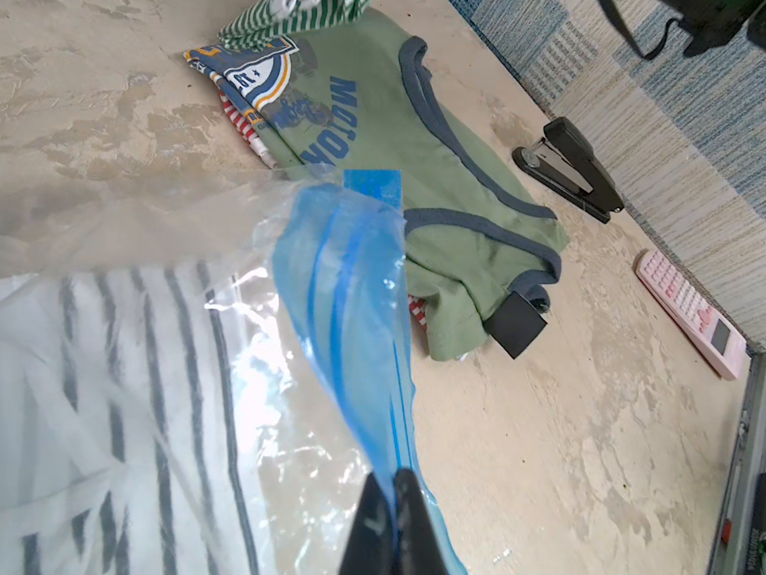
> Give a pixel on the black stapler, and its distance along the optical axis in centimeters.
(570, 169), 52cm
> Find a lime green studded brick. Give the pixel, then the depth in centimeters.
Not in frame
